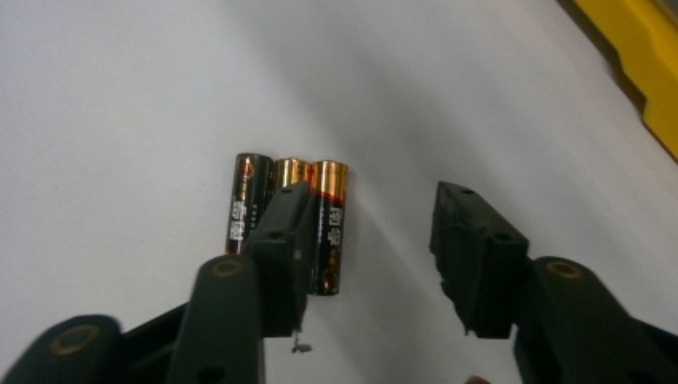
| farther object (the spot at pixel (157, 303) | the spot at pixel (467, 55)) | spot at pixel (467, 55) |
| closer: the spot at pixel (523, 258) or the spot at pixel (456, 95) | spot at pixel (523, 258) |
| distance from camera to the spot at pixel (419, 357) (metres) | 0.14 |
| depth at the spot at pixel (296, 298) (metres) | 0.07 |
